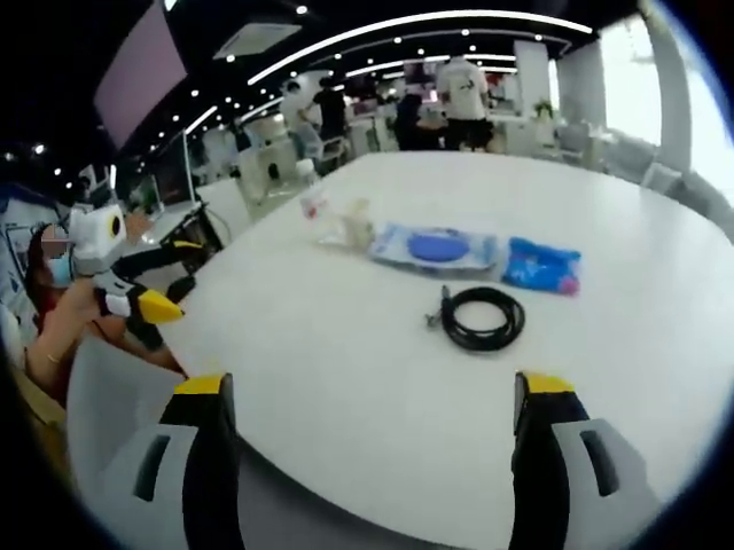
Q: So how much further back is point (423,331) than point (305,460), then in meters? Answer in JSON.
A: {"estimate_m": 0.11}
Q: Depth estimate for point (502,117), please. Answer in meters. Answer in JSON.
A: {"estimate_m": 2.12}
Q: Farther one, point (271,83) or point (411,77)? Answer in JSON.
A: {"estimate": "point (271,83)"}
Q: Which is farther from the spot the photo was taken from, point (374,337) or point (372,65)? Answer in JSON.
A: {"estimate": "point (372,65)"}
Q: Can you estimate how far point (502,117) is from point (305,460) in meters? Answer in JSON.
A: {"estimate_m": 3.21}
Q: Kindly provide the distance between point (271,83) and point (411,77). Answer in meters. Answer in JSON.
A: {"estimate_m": 3.17}
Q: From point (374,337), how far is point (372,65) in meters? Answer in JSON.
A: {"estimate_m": 5.46}
